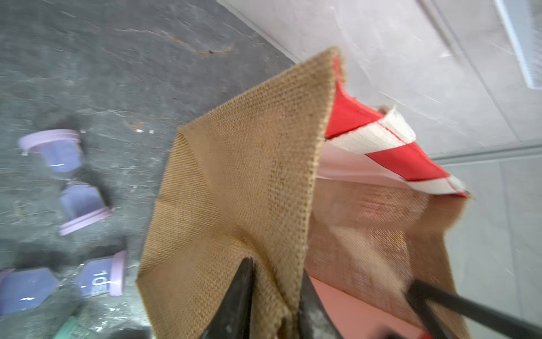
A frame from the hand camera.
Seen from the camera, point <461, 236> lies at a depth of 0.597 m.
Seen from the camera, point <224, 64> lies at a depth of 0.346 m.
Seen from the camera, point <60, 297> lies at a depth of 0.209 m.
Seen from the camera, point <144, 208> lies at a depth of 0.257 m.
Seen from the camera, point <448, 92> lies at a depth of 0.442 m.
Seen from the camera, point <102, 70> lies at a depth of 0.254 m.
